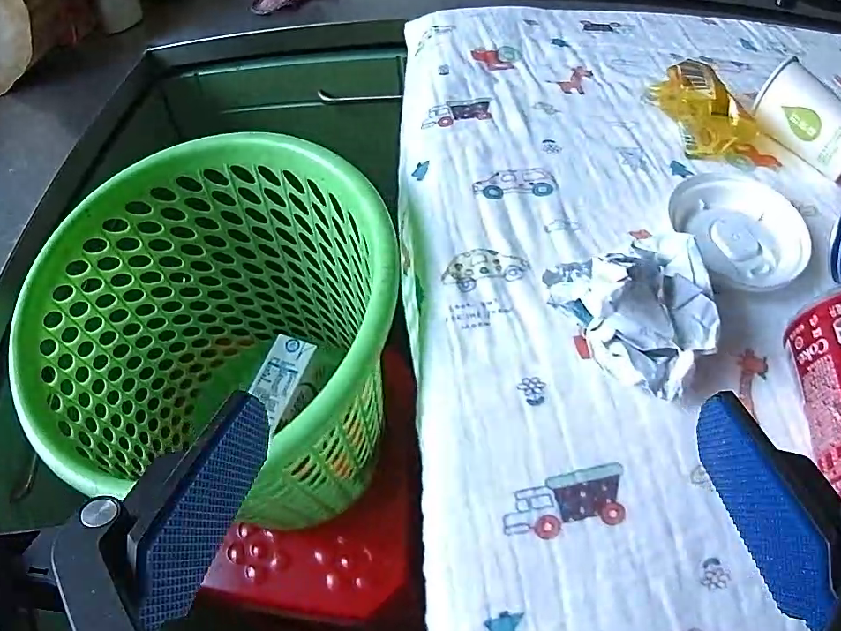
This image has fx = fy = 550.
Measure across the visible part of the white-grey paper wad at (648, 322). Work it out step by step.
Actual size ≈ 6.4 cm
Edge pixels: (586, 341), (714, 303)
Size in pixels = √((714 − 586)² + (341 − 303)²) = 134 px
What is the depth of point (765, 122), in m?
0.367
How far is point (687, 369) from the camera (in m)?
0.233
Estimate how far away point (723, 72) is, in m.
0.461
